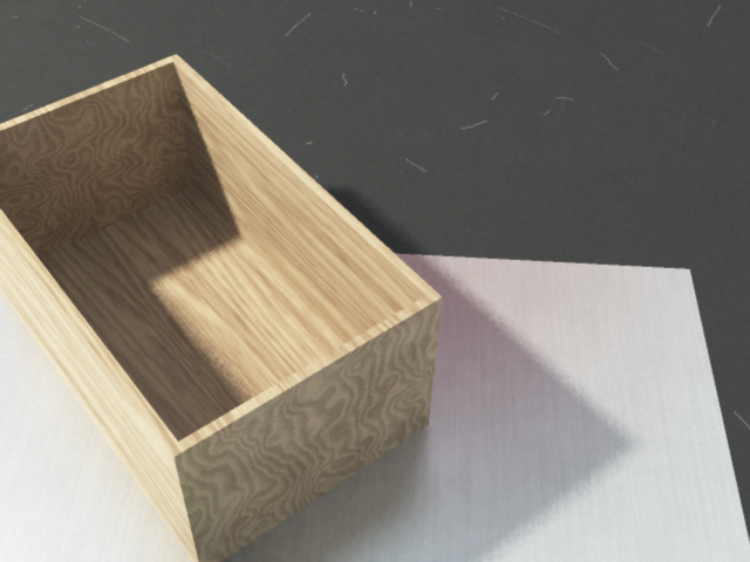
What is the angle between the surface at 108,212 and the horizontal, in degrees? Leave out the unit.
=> 90
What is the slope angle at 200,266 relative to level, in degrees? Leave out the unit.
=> 0
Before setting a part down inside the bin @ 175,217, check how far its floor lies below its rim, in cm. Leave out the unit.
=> 6.4
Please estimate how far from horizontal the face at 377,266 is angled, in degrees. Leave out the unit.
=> 90
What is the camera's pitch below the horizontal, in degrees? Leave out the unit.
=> 48
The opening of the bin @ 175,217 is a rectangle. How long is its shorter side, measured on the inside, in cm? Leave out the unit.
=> 8.5
